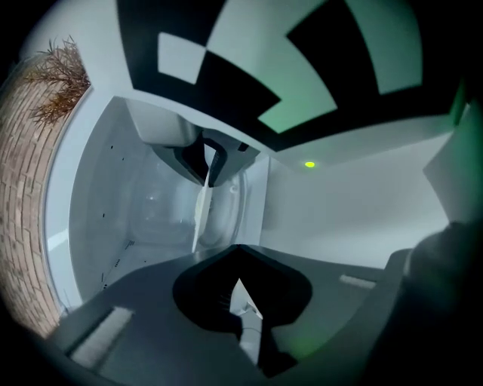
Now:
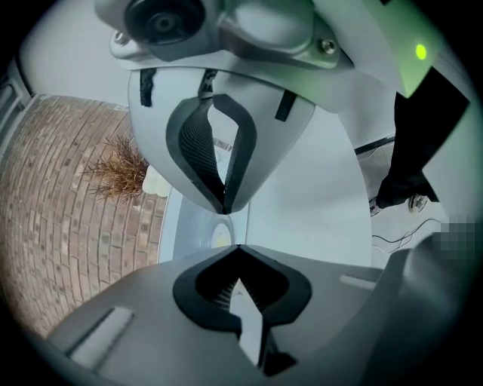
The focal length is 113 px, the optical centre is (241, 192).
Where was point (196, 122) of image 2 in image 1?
moved
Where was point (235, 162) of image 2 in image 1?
moved
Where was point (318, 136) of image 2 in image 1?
out of view
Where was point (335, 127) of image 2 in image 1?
out of view
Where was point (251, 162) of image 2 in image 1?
moved
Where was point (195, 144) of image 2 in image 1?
moved
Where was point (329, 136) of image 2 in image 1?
out of view
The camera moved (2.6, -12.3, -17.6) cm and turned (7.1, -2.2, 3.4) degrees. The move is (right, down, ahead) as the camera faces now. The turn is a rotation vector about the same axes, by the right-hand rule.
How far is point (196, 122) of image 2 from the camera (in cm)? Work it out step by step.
Match in image 1: it moved, so can't triangulate
Depth by eye ≈ 7.5 cm
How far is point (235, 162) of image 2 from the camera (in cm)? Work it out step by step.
Match in image 1: it moved, so can't triangulate
Depth by eye ≈ 7.5 cm
